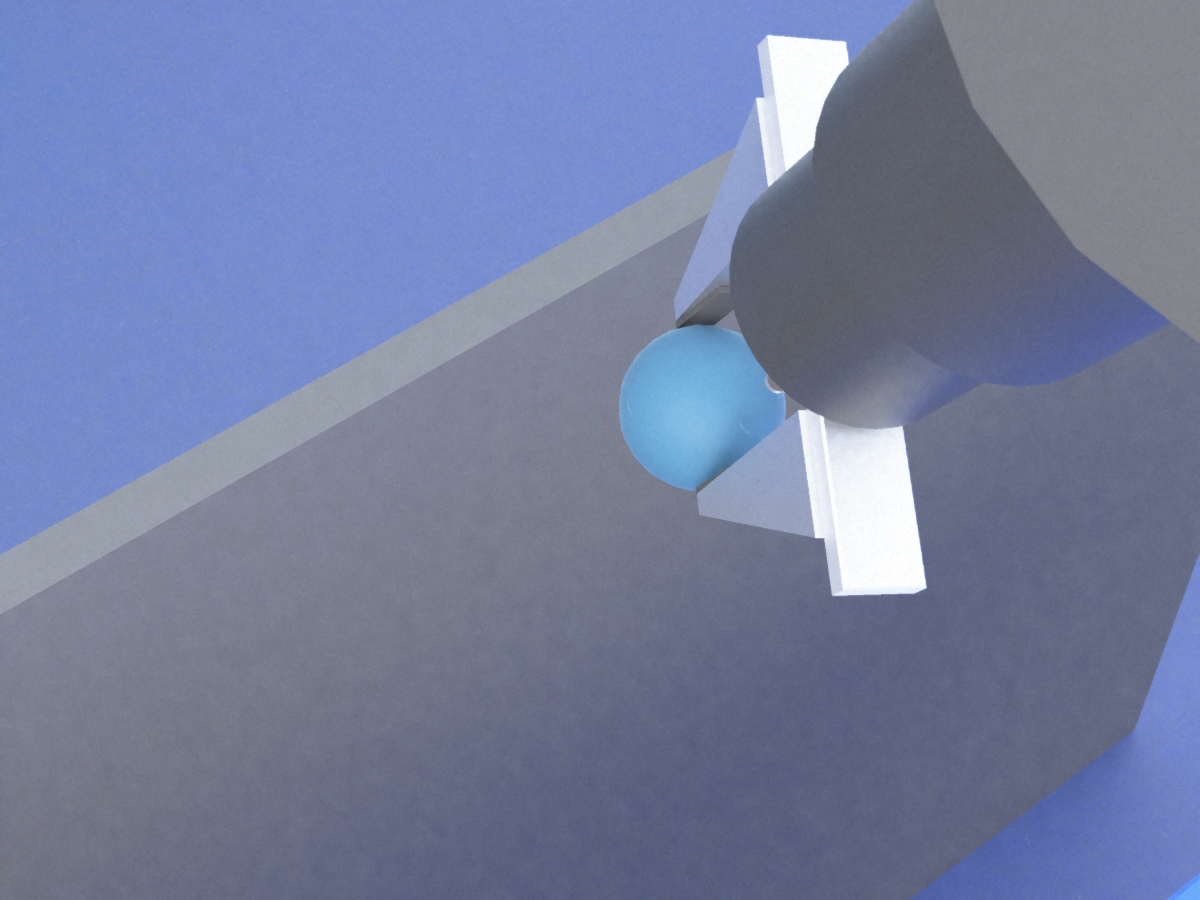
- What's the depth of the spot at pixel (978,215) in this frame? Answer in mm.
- Seen from the camera, the spot at pixel (978,215) lies at a depth of 330 mm.
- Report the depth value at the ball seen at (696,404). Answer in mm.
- From the lens, the ball seen at (696,404) is about 477 mm away.
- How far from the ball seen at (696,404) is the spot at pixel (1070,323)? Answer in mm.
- The actual distance between the spot at pixel (1070,323) and the ball seen at (696,404) is close to 146 mm.
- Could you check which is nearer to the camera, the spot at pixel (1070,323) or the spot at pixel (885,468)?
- In the comparison between the spot at pixel (1070,323) and the spot at pixel (885,468), the closer to the camera is the spot at pixel (1070,323).
